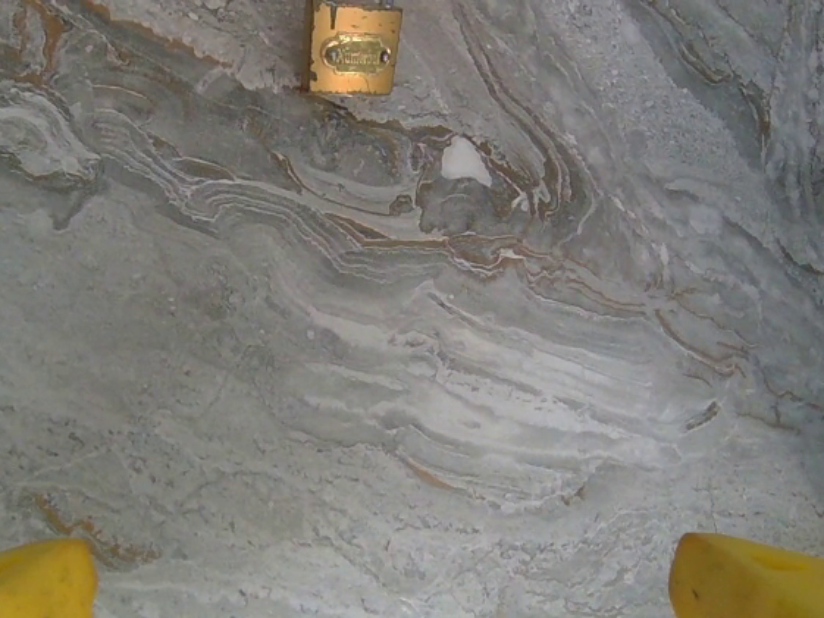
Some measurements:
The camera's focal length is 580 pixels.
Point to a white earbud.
This image doesn't seem to have a white earbud in it.

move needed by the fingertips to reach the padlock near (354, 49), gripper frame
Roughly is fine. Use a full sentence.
Your fingertips get to the padlock near (354, 49) if you move the hand 1cm to the left, 8cm up and 13cm forward.

